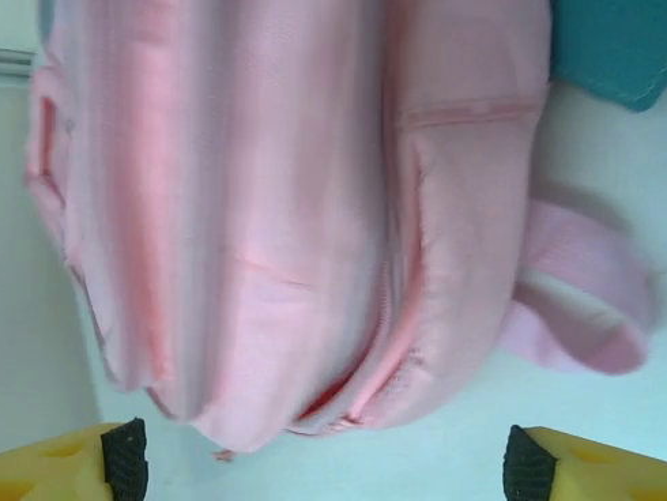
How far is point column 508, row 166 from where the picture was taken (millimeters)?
177 mm.
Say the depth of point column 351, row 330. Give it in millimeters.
193 mm.
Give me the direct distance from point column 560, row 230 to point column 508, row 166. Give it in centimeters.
3.9 cm.
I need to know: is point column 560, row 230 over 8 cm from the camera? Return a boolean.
True
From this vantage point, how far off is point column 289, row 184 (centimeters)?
17.5 cm.
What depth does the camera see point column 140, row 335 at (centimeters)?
21.6 cm.
